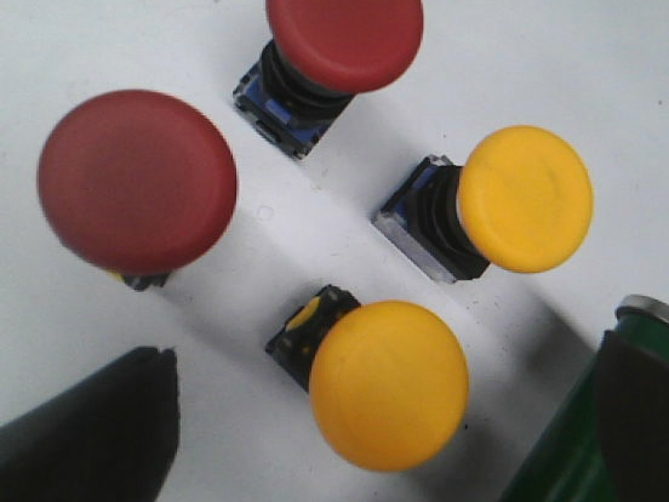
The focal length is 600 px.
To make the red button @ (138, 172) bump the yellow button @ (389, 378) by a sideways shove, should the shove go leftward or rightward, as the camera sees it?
rightward

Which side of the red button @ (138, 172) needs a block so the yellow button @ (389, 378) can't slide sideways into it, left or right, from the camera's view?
right

